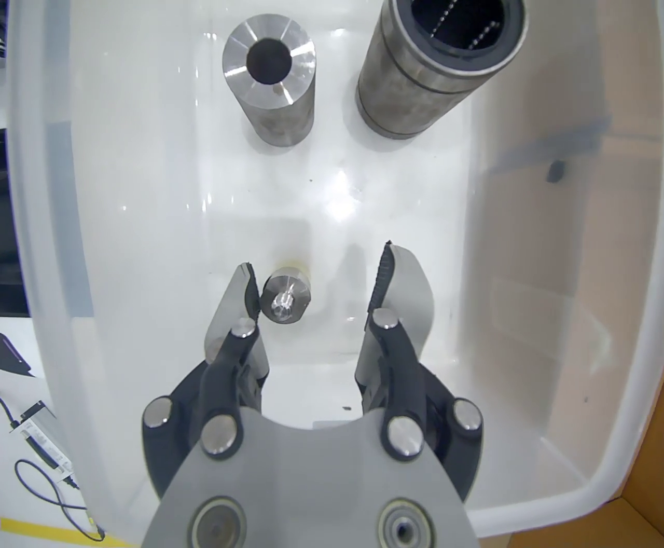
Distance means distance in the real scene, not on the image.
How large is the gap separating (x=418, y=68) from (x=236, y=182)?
11.3cm

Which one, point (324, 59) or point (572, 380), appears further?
point (324, 59)

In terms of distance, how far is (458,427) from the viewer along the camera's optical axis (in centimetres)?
6.3

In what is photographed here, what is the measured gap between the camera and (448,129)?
0.150 m

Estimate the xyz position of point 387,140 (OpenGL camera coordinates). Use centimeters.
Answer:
(3.9, 7.6, -15.1)

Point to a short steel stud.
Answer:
[285,302]

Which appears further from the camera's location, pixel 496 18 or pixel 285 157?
pixel 285 157

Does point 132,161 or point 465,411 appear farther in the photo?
point 132,161

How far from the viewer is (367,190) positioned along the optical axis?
15.6cm

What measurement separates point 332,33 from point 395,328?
0.554 ft

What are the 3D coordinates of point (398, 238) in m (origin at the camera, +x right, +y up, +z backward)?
(0.049, 0.017, -0.162)

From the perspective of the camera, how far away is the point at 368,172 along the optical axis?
0.154 metres

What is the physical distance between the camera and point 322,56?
0.142 meters

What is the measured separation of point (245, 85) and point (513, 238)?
150mm

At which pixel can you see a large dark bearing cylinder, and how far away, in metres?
(430,79), 0.085 metres

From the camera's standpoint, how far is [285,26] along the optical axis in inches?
3.69

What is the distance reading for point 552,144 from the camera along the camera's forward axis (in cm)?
10.3

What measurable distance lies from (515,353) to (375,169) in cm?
13.3

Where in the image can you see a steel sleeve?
(272, 87)

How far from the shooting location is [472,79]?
0.082m
